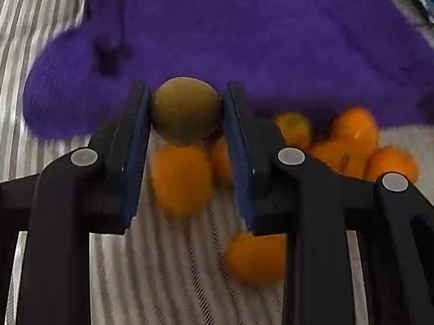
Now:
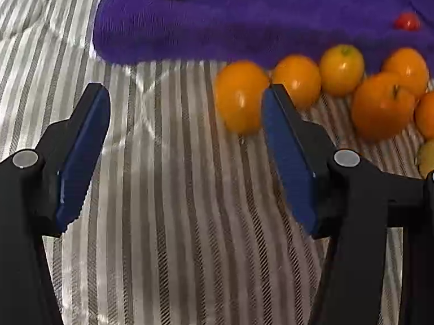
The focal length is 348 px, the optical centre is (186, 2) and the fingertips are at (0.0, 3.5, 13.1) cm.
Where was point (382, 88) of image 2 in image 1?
[331, 156]
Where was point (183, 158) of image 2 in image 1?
[124, 245]
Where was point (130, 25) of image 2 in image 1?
[62, 98]
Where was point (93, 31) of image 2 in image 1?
[24, 105]
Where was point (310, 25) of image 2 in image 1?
[253, 82]
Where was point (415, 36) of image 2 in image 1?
[363, 85]
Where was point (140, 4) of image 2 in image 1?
[72, 75]
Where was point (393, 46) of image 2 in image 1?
[341, 102]
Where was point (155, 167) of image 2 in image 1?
[96, 258]
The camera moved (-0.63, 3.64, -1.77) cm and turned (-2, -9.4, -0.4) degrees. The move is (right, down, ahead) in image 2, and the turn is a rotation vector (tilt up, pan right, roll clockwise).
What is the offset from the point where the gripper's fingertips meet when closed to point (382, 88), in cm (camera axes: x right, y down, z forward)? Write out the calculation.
Same point in image 1: (331, 156)
Lens distortion: too large to triangulate
Depth ≈ 18.3 cm
Right of the camera ≈ 12.0 cm
Down from the camera ≈ 5.2 cm
Offset = (right, down, depth) − fingertips = (12.0, 5.2, 18.3) − (0.0, 3.5, 13.1) = (12.0, 1.7, 5.2) cm
Between the fingers? no
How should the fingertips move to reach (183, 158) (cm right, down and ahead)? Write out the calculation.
Same point in image 1: (124, 245)
Lens distortion: too large to triangulate
Depth ≈ 17.3 cm
Right of the camera ≈ -0.2 cm
Down from the camera ≈ 8.3 cm
Offset = (right, down, depth) − fingertips = (-0.2, 8.3, 17.3) − (0.0, 3.5, 13.1) = (-0.2, 4.8, 4.2) cm
Between the fingers? no
